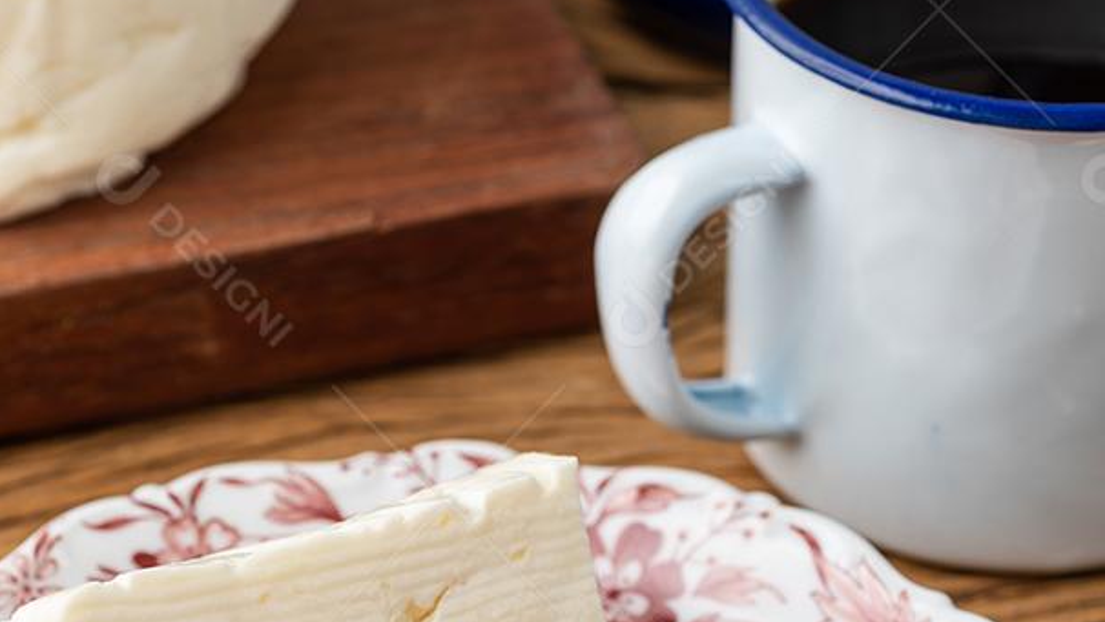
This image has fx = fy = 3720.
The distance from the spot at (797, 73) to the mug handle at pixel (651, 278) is 4 cm.
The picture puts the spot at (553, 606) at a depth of 54 cm.
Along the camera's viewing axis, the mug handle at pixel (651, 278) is 58 cm out.
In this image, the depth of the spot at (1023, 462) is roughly 59 cm.
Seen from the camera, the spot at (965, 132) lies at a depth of 55 cm.
